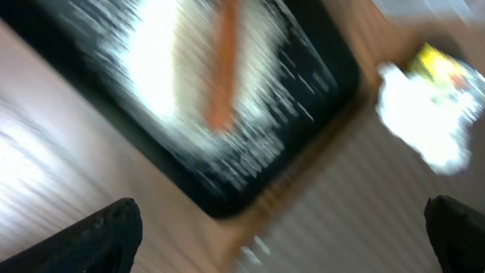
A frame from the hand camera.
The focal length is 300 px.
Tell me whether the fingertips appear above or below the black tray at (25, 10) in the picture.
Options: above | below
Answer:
below
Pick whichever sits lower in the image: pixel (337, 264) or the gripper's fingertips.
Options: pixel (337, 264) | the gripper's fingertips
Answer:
pixel (337, 264)
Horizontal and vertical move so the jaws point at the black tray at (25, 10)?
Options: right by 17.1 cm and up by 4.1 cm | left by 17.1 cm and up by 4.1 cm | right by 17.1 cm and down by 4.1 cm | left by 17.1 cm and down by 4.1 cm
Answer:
left by 17.1 cm and up by 4.1 cm
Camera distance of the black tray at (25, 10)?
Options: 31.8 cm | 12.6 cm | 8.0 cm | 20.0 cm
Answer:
20.0 cm
